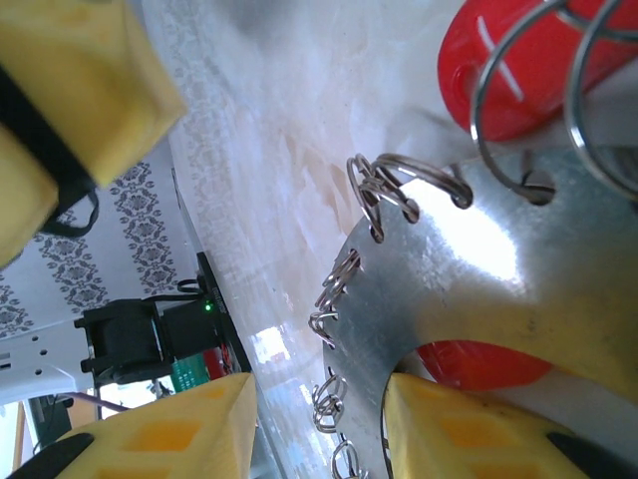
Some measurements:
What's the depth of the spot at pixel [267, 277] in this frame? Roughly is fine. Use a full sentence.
The depth of the spot at pixel [267, 277] is 23cm.
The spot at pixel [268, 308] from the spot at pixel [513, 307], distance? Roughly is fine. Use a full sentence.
distance from the spot at pixel [268, 308] to the spot at pixel [513, 307] is roughly 20cm
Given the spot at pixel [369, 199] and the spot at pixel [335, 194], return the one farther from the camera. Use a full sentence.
Of the spot at pixel [369, 199] and the spot at pixel [335, 194], the camera is farther from the spot at pixel [335, 194].
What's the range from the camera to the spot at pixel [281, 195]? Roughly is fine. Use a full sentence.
The distance from the camera to the spot at pixel [281, 195] is 17cm.
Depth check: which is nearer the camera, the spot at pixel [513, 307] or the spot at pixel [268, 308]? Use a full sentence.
When the spot at pixel [513, 307] and the spot at pixel [268, 308] are compared by distance to the camera, the closer is the spot at pixel [513, 307].
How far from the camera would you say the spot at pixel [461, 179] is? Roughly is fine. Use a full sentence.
The z-distance from the camera to the spot at pixel [461, 179] is 7cm.
